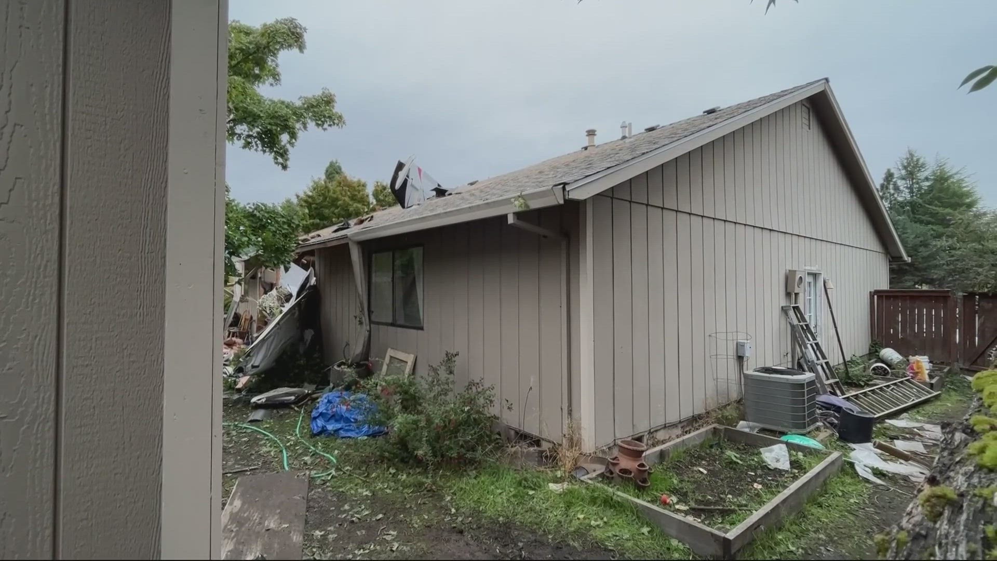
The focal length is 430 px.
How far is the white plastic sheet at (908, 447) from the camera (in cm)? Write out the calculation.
Edges: (894, 444), (926, 449)
Actual span ≈ 32.8 cm
Span in the image = √((926 - 894)² + (449 - 444)²) = 32 px
Distance from the camera = focal length · actual span / span in the image = 430 · 32.8 / 32 = 440.7 cm
